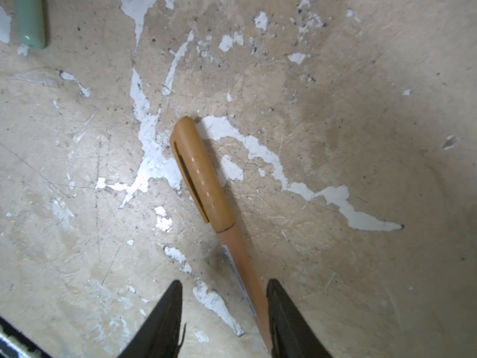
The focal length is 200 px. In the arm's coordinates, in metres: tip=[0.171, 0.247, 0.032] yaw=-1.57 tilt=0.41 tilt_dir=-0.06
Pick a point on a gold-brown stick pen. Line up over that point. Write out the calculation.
Gold-brown stick pen: pixel (244, 264)
Going straight down, the gripper lands at: (222, 267)
Error right in the picture ≈ 0.011 m
Error up in the picture ≈ 0.007 m
Picture right, in the arm's axes = (cos(yaw), sin(yaw)) = (cos(-1.57), sin(-1.57)) = (0.001, -1.000)
Picture up, in the arm's axes = (-sin(yaw), cos(yaw)) = (1.000, 0.001)
Move = error right * picture right + error up * picture up = 0.011 * (0.001, -1.000) + 0.007 * (1.000, 0.001) = (0.007, -0.011) m
Goal = tip + move = (0.171, 0.247) + (0.007, -0.011) = (0.178, 0.236) m
Length of the move = sqrt(0.007^2 + (-0.011)^2) = 0.013 m
Lined up before the move (within 0.02 m)? 0.013 < 0.02, so yes
